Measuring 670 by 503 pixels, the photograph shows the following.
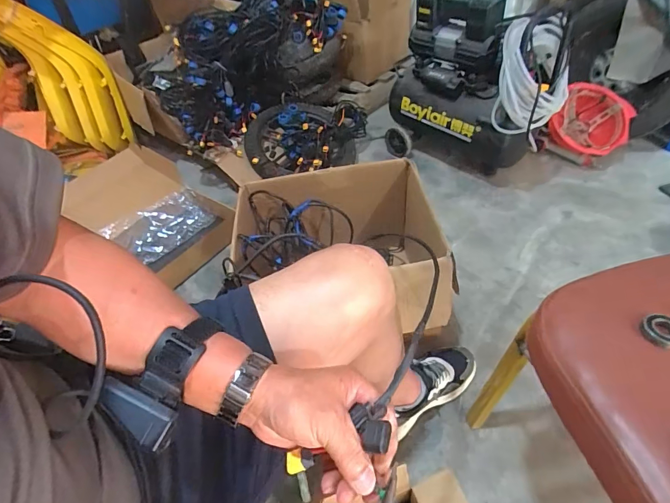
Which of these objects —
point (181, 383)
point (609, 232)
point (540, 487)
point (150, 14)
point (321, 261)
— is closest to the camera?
point (181, 383)

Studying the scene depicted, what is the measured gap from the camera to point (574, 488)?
671mm

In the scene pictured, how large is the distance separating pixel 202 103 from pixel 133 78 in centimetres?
42.4

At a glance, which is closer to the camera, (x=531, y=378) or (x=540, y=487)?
(x=540, y=487)

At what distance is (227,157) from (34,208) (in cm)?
105.0

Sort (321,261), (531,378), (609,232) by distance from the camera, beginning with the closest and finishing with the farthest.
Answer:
(321,261) → (531,378) → (609,232)

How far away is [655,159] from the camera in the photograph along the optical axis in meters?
1.20

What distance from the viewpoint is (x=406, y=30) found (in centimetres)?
157.6

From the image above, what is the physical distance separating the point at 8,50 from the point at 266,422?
1.74 metres

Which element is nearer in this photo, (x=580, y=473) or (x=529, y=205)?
(x=580, y=473)

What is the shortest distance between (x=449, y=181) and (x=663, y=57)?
0.71 metres

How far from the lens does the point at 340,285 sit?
418 millimetres

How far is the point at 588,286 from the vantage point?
43.2cm

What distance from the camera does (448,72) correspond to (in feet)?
3.67

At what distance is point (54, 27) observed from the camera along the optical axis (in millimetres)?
1188

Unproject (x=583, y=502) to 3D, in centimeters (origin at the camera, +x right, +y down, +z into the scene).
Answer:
(41.7, 42.0, 65.5)

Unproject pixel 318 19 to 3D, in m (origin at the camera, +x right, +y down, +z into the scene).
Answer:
(-0.059, -0.838, 1.357)

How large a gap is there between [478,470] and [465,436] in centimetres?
5.8

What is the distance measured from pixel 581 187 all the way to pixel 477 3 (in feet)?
2.09

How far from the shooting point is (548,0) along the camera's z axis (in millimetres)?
1348

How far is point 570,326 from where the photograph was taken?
409mm

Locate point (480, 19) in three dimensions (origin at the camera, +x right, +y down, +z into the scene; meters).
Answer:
(0.385, -0.615, 0.992)

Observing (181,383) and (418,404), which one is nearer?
(181,383)
